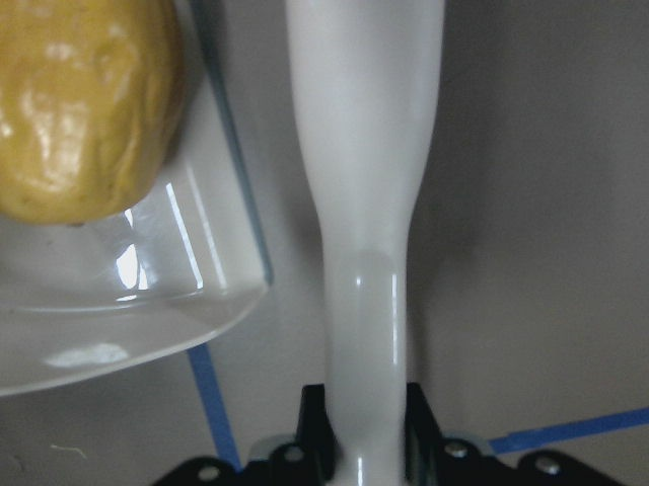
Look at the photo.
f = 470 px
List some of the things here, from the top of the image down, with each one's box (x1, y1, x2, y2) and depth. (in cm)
1. yellow potato: [0, 0, 184, 224], 14.3 cm
2. white bowl: [0, 1, 268, 396], 20.6 cm
3. blue tape: [187, 344, 241, 471], 21.9 cm
4. blue tape: [490, 407, 649, 455], 23.8 cm

